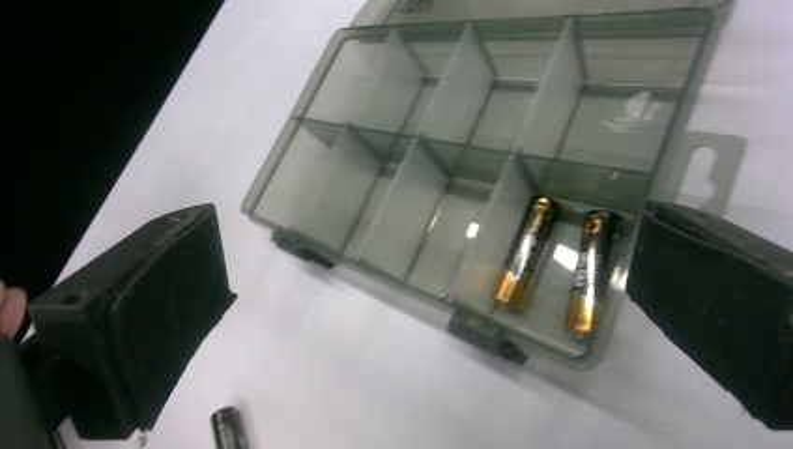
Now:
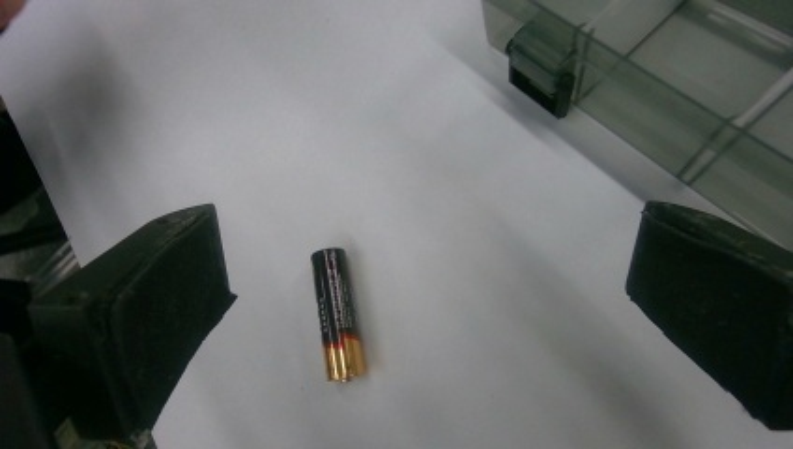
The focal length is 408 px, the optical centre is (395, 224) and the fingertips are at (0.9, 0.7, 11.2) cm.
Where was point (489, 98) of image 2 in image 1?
[298, 267]
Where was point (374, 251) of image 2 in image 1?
[255, 400]
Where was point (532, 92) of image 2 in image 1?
[312, 256]
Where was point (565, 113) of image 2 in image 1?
[335, 263]
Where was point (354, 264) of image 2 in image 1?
[244, 414]
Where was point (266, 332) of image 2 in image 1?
out of view
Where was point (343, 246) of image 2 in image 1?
[234, 403]
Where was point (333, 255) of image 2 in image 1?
[222, 413]
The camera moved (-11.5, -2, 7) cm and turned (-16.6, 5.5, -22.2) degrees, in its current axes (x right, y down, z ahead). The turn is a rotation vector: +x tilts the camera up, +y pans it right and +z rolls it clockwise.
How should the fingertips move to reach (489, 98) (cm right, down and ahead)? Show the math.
In image 1: (298, 267)
Lens distortion: small
With the camera's turn undone = (298, 267) rotated by (16.6, -5.5, 22.2) degrees = (267, 100)
Disparity in x = 267 - 489 = -222 px
Pixels from centre = 267 - 395 = -128 px
Depth = (focal length * move right - pixels from centre * move ahead) / disparity = (408 * (-11.5) - (-128) * 7) / (-222) = (-4692 - (-896)) / (-222) = -3796 / (-222) = 17.1 cm
Right of the camera = (x - centre x) * depth / focal length = (489 - 395) * 17.1 / 408 = 3.9 cm
Down from the camera = (y - centre y) * depth / focal length = (98 - 224) * 17.1 / 408 = -5.3 cm
From the fingertips = (right, down, depth) - fingertips = (3.9, -5.3, 17.1) - (0.9, 0.7, 11.2) = (3.0, -6.0, 5.9) cm
Between the fingers? no
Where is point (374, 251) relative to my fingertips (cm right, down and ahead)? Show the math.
In image 1: (255, 400)
Lens distortion: small
With the camera's turn undone = (255, 400) rotated by (16.6, -5.5, 22.2) degrees = (186, 209)
Disparity in x = 186 - 374 = -188 px
Pixels from centre = 186 - 395 = -209 px
Depth = (focal length * move right - pixels from centre * move ahead) / disparity = (408 * (-11.5) - (-209) * 7) / (-188) = (-4692 - (-1463)) / (-188) = -3229 / (-188) = 17.2 cm
Right of the camera = (x - centre x) * depth / focal length = (374 - 395) * 17.2 / 408 = -0.9 cm
Down from the camera = (y - centre y) * depth / focal length = (251 - 224) * 17.2 / 408 = 1.1 cm
From the fingertips = (right, down, depth) - fingertips = (-0.9, 1.1, 17.2) - (0.9, 0.7, 11.2) = (-1.8, 0.4, 6.0) cm
Between the fingers? no
